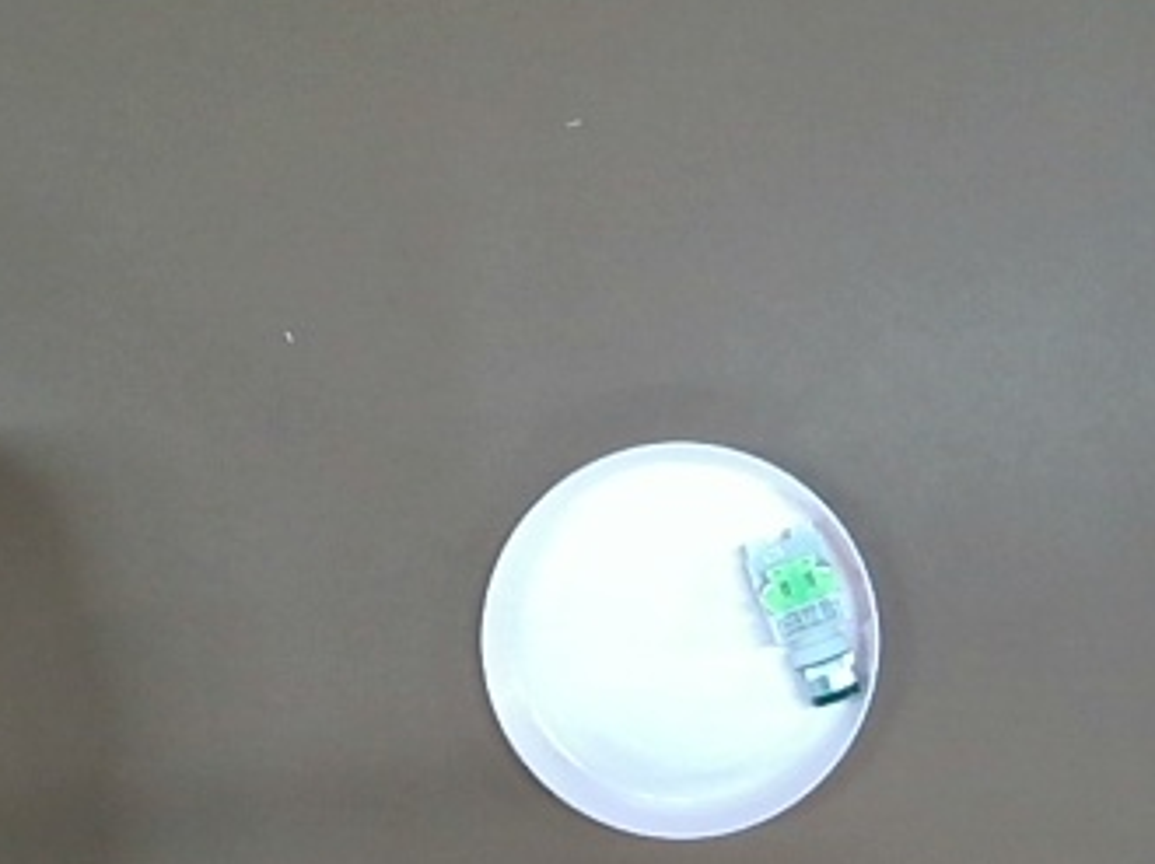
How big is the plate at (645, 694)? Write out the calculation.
True size ≈ 18.5 cm
Edges: (540, 501), (820, 781)
Apparent size = √((820 − 540)² + (781 − 501)²) = 396 px
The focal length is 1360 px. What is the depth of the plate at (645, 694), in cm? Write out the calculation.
Depth = focal length × true size / apparent size = 1360 × 18.5 / 396 = 63.5 cm
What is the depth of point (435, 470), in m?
0.64
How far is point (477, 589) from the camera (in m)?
0.65
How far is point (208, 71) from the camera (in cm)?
63.2
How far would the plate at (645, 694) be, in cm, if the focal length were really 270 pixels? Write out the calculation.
Depth = focal length × true size / apparent size = 270 × 18.5 / 396 = 12.6 cm
